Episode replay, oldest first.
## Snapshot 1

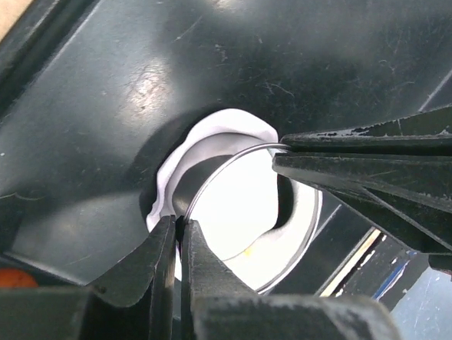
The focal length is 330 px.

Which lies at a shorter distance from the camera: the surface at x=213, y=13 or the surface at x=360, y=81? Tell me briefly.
I'd say the surface at x=213, y=13.
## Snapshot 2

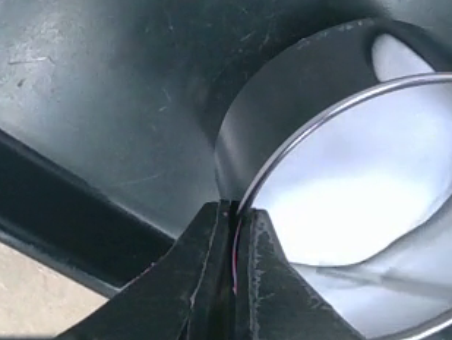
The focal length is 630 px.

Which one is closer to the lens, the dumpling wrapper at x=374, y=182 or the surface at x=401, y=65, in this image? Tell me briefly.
That would be the surface at x=401, y=65.
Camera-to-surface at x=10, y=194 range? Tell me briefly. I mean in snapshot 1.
I'd estimate 12.9 centimetres.
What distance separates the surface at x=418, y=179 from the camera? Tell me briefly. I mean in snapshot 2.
Maybe 16.2 centimetres.
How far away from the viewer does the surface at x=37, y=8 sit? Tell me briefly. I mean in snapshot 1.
The depth is 10.9 centimetres.
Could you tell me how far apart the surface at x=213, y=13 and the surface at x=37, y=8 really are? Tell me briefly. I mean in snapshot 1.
Roughly 7.1 centimetres.
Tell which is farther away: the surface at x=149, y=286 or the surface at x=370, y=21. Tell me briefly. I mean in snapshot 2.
The surface at x=370, y=21 is more distant.
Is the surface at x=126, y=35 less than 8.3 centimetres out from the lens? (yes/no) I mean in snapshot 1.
no
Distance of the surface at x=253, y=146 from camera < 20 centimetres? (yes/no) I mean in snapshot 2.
yes
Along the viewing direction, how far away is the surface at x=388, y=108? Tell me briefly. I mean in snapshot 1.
Estimated at 23.6 centimetres.
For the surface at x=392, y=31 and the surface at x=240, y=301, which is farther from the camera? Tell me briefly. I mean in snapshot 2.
Looks like the surface at x=392, y=31.
